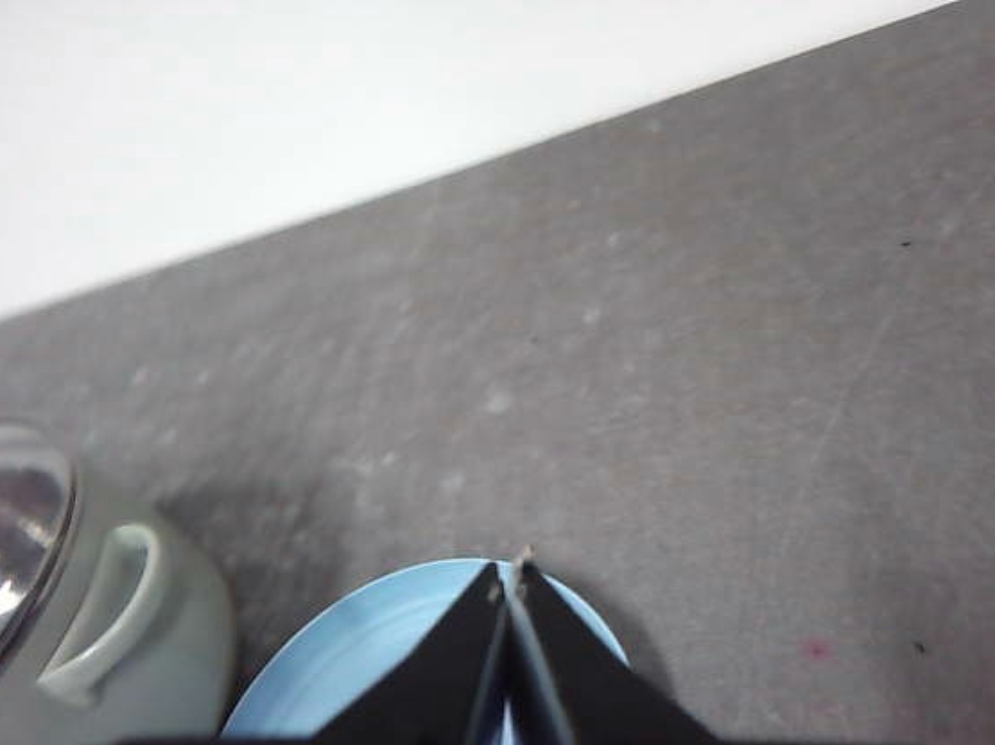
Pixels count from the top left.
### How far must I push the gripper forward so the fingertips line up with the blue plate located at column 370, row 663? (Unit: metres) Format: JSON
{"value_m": 0.213}

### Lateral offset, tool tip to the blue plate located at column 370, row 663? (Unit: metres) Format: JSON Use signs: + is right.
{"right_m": -0.067}

